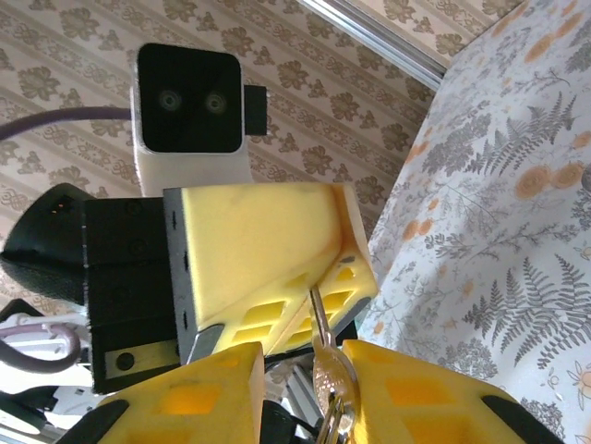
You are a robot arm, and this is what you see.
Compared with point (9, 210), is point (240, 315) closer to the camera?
yes
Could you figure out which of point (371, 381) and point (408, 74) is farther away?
point (408, 74)
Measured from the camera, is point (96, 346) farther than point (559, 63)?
no
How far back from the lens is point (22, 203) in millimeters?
659
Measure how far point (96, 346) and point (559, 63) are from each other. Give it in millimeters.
548
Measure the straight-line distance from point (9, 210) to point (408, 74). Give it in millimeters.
877
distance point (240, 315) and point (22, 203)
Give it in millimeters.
764
